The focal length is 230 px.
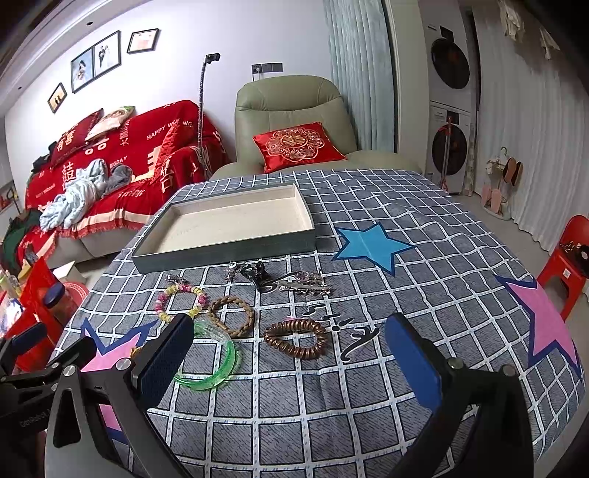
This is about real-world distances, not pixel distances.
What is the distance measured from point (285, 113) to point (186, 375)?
148.0 cm

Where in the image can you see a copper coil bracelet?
(296,338)

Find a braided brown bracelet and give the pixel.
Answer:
(231, 316)

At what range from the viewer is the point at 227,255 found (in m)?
0.312

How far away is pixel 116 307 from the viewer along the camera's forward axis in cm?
26.0

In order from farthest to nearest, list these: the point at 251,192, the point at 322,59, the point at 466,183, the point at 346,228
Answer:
1. the point at 466,183
2. the point at 322,59
3. the point at 251,192
4. the point at 346,228

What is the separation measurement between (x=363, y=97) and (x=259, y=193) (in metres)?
1.232

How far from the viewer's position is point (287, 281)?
10.90 inches

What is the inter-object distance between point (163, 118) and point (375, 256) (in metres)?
1.790

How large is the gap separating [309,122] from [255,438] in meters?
1.488

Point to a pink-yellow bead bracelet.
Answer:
[182,297]

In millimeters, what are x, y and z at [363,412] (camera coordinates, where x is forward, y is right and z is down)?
(142, 60, 130)

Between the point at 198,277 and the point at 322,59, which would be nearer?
the point at 198,277

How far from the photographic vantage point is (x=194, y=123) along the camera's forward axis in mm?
1377

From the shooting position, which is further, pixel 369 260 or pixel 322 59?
pixel 322 59

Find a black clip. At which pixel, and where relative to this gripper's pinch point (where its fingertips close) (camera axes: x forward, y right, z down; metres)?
(256, 276), offset (0.146, -0.041, -0.006)

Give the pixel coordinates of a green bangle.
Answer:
(212, 361)

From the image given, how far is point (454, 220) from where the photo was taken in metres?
0.364

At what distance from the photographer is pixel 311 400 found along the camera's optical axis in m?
0.156

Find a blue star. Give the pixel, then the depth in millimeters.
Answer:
(371, 241), 332 millimeters

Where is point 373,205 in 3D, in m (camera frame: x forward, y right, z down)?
(0.429, 0.173, -0.092)

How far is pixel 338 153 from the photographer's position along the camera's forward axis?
108.2 centimetres

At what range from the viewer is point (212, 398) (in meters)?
0.161
